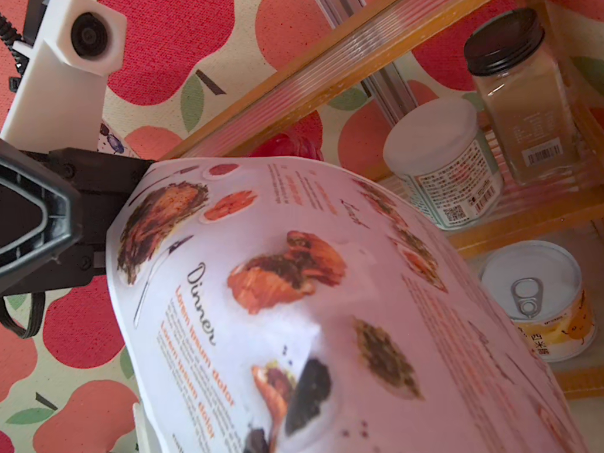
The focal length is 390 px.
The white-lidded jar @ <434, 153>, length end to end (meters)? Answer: Somewhere around 0.091 meters.
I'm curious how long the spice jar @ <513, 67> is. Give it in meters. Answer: Roughly 0.106 meters at its longest.
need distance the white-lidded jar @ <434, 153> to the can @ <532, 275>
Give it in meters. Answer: roughly 0.144 meters
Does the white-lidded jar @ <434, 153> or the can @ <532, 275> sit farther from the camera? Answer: The can is the farther one.
